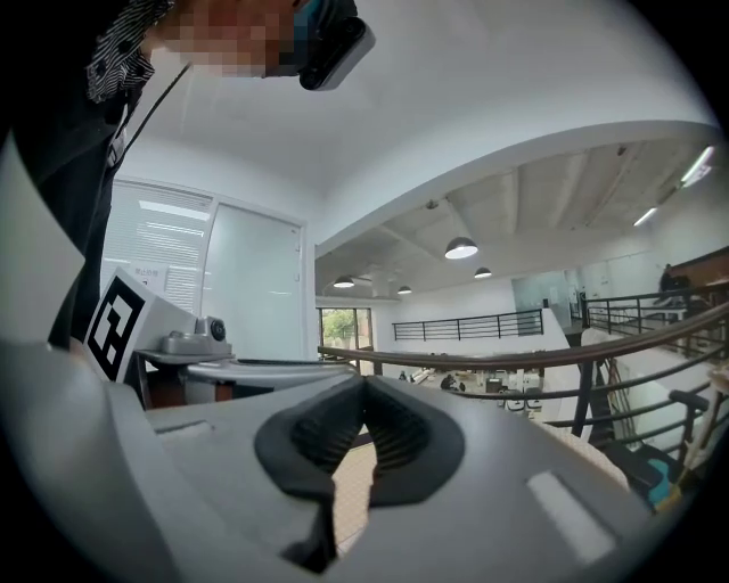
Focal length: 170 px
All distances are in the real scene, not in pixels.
- the spot at (x=440, y=231) to the spot at (x=490, y=341) dist: 4.83 m
- distance from camera to the spot at (x=440, y=231): 4.95 m
- the spot at (x=433, y=344) / the spot at (x=268, y=154) distance: 8.29 m
- the spot at (x=378, y=356) to the spot at (x=252, y=255) straight line: 1.50 m
- the spot at (x=246, y=286) depth: 1.40 m
